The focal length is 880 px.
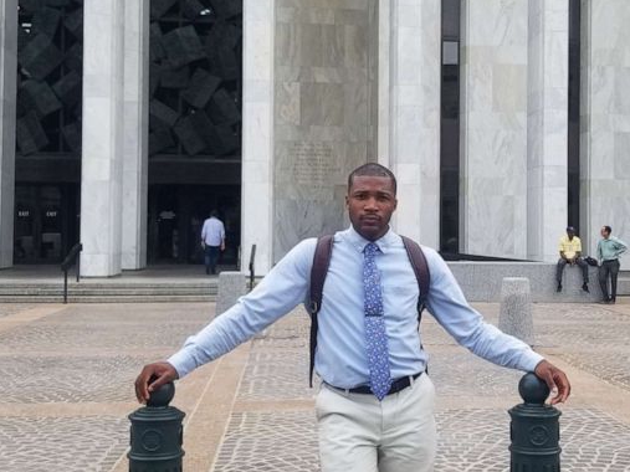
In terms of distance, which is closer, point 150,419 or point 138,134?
point 150,419

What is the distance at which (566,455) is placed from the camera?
6446 millimetres

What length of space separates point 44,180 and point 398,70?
15584 mm

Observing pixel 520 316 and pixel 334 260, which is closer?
pixel 334 260

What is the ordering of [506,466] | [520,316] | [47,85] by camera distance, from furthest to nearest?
1. [47,85]
2. [520,316]
3. [506,466]

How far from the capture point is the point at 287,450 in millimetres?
6800

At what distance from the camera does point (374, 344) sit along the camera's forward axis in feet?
10.5

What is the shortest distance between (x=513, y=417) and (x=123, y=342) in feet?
35.9

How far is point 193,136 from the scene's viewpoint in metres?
33.6

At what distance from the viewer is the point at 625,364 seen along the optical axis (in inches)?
422

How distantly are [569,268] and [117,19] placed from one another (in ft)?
45.5

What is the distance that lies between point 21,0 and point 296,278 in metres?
33.2

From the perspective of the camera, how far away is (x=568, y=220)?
1155 inches

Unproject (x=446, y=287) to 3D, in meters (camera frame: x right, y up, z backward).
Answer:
(0.52, -0.21, -3.46)

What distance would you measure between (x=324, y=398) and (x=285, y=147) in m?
27.1

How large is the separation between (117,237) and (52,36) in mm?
11750

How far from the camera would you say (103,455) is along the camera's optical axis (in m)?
6.76

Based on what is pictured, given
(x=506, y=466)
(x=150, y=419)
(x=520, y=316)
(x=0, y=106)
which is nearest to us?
(x=150, y=419)

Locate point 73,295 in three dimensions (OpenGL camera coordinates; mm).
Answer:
(-5661, -1395, -21620)

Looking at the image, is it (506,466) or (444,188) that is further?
(444,188)

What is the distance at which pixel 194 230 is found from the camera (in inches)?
1326

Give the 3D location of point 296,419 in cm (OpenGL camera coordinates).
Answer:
(-16, -163, -789)

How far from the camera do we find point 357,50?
30.4 m
